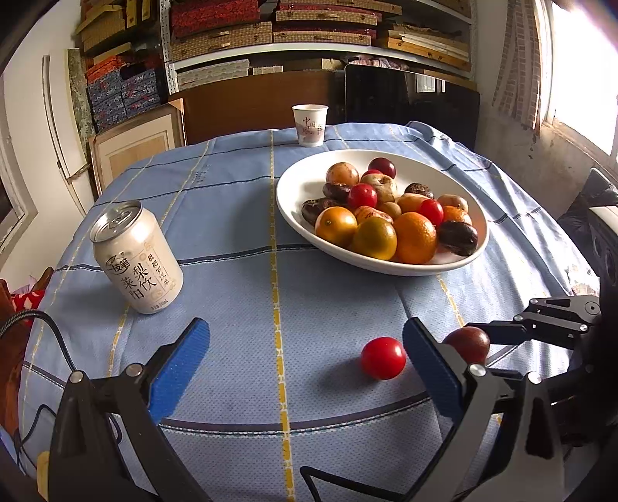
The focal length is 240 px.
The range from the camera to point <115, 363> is 0.14 m.
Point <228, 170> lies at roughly 0.39 m from the camera.
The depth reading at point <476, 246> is 0.19 m.
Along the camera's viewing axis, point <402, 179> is 0.33 m out.
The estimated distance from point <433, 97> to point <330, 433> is 1.54 m.
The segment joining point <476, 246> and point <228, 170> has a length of 0.39 m.
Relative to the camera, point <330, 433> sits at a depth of 0.12 m.
